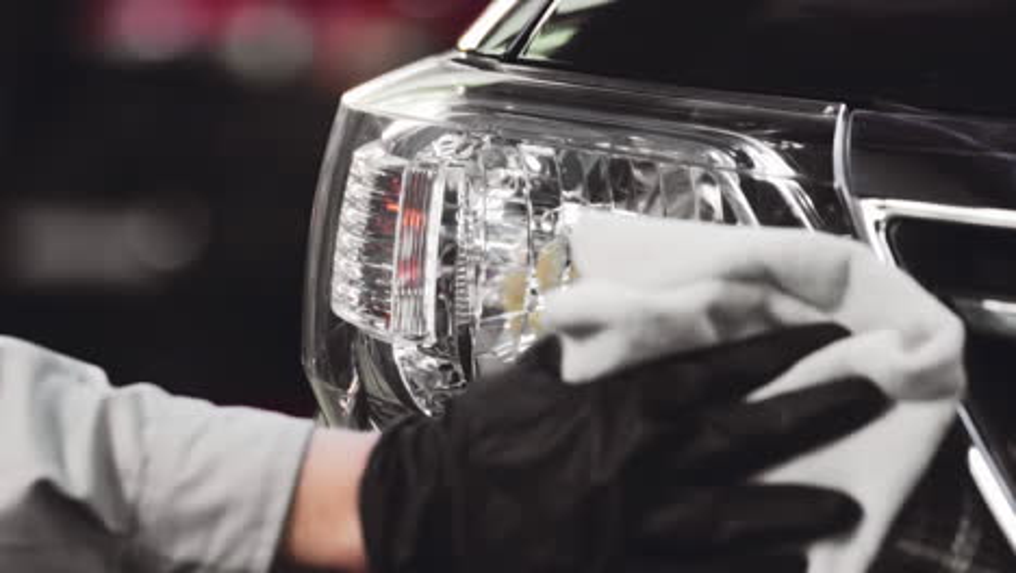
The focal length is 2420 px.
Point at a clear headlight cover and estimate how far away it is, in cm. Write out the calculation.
Position in the image: (509, 211)
Endpoints: (309, 289), (839, 107)
Apparent span = sqrt((839 - 309)^2 + (289 - 107)^2) = 560 px
True span ≈ 36.0 cm
Distance from the camera = focal length * true span / apparent span = 2420 * 36.0 / 560 = 155.6 cm
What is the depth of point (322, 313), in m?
1.668
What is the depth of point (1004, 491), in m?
1.395
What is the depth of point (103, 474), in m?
1.466
